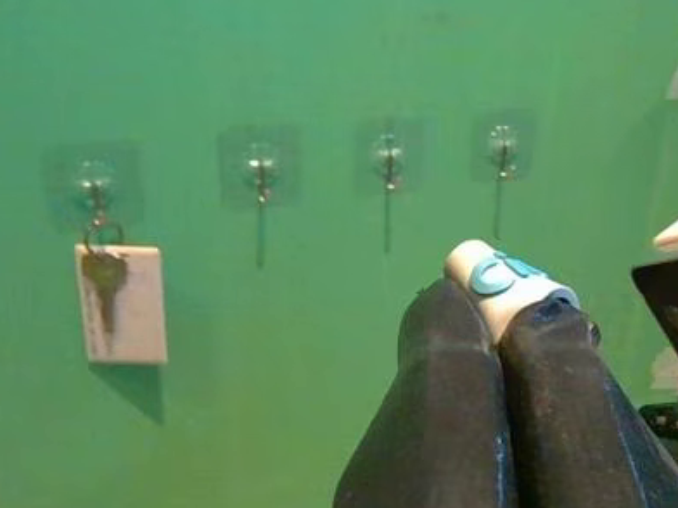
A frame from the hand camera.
**Question:** From this vantage point, how far off is pixel [424, 33]?
A. 98.5 cm
B. 47.7 cm
**Answer:** B

**Question:** Pixel [478, 170] farther than pixel [116, 272] by?
A. 27.9 cm
B. 14.4 cm
C. 7.4 cm
D. 54.1 cm
**Answer:** C

**Question:** distance from pixel [217, 363] to pixel [116, 272]?
A. 2.6 cm
B. 5.1 cm
C. 1.3 cm
D. 9.9 cm
**Answer:** D

**Question:** How far off is pixel [493, 68] from pixel [478, 170]?
A. 1.7 cm
B. 3.6 cm
C. 15.6 cm
D. 7.5 cm
**Answer:** D

